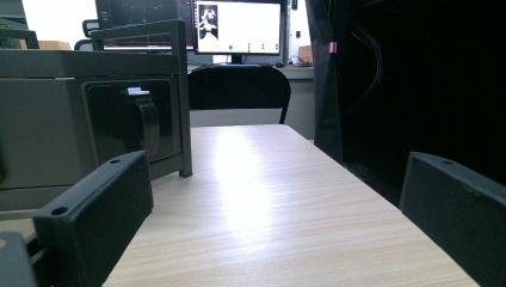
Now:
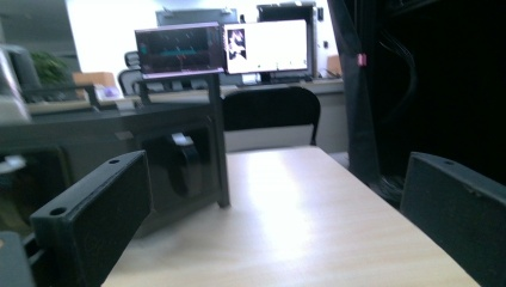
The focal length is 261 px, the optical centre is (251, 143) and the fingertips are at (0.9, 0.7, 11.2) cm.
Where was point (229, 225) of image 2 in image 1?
[189, 193]
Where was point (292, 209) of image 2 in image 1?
[259, 180]
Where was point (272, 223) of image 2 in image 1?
[237, 192]
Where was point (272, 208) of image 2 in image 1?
[238, 178]
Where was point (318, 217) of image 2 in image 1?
[284, 187]
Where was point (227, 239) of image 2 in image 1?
[185, 207]
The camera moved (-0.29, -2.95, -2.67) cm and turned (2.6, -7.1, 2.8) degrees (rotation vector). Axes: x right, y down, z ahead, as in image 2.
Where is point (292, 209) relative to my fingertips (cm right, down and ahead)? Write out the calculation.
Same point in image 1: (259, 180)
Lens distortion: small
With the camera's turn undone = (259, 180) rotated by (-2.6, 7.1, -2.8) degrees = (294, 191)
Shift in y = 191 - 209 = -18 px
Pixels from centre = 191 - 143 = 48 px
Depth = (focal length * move down - pixels from centre * move ahead) / shift = (261 * (-2.95) - 48 * (-2.67)) / (-18) = (-769.95 - (-128.16)) / (-18) = -641.79 / (-18) = 35.7 cm
Right of the camera = (x - centre x) * depth / focal length = (292 - 251) * 35.7 / 261 = 5.6 cm
Down from the camera = (y - centre y) * depth / focal length = (209 - 143) * 35.7 / 261 = 9.0 cm
Offset = (right, down, depth) - fingertips = (5.6, 9.0, 35.7) - (0.9, 0.7, 11.2) = (4.7, 8.3, 24.5) cm
Would the fingertips close on that exact spot? no
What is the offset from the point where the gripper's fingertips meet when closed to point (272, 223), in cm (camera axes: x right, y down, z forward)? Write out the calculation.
Same point in image 1: (237, 192)
Lens distortion: small
With the camera's turn undone = (237, 192) rotated by (-2.6, 7.1, -2.8) degrees = (272, 204)
Shift in y = 204 - 223 = -19 px
Pixels from centre = 204 - 143 = 61 px
Depth = (focal length * move down - pixels from centre * move ahead) / shift = (261 * (-2.95) - 61 * (-2.67)) / (-19) = (-769.95 - (-162.87)) / (-19) = -607.08 / (-19) = 32.0 cm
Right of the camera = (x - centre x) * depth / focal length = (272 - 251) * 32.0 / 261 = 2.6 cm
Down from the camera = (y - centre y) * depth / focal length = (223 - 143) * 32.0 / 261 = 9.8 cm
Offset = (right, down, depth) - fingertips = (2.6, 9.8, 32.0) - (0.9, 0.7, 11.2) = (1.7, 9.1, 20.8) cm
Would the fingertips close on that exact spot? no
